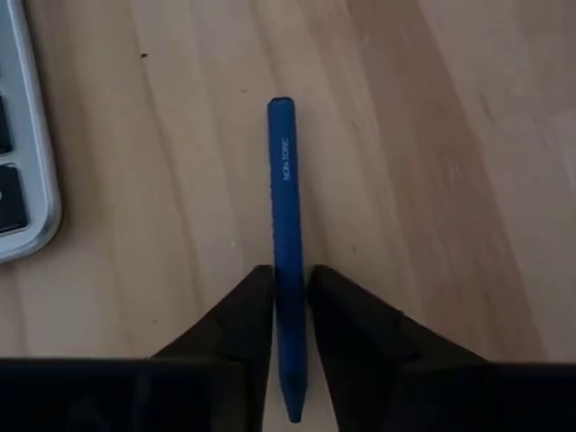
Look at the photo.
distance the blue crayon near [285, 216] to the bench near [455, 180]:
4.2cm
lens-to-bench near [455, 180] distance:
9.5cm
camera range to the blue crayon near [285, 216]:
8.7cm
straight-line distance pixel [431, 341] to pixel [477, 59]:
6.9cm
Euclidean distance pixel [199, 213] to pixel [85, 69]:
4.7cm
